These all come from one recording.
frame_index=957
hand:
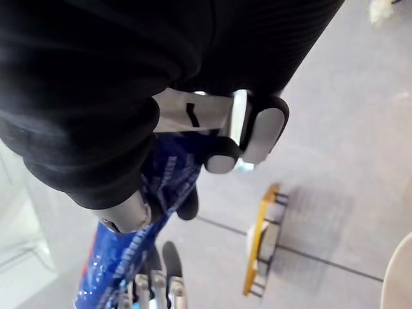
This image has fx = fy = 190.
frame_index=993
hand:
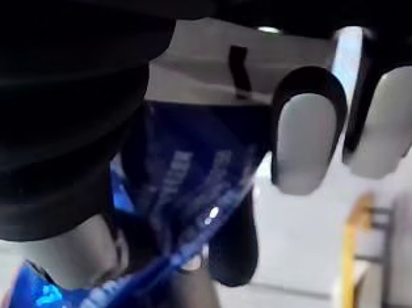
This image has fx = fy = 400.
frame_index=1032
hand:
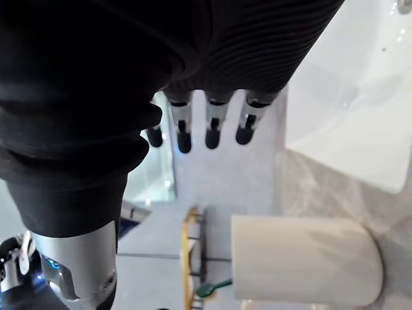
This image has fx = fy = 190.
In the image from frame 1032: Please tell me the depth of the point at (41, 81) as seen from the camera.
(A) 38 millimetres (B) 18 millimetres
A
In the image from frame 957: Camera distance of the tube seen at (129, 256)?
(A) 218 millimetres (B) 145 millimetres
B
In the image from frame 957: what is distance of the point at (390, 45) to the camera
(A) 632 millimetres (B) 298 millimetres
B
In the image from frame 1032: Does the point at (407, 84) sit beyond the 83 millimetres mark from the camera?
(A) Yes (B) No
A
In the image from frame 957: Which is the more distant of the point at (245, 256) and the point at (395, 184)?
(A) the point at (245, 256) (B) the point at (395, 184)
A
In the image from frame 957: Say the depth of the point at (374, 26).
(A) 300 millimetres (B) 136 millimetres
A
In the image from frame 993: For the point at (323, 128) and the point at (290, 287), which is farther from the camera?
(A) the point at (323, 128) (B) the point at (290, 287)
B
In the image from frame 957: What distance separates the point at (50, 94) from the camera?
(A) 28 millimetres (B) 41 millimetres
B
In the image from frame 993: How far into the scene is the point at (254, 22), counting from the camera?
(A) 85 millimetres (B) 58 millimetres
A
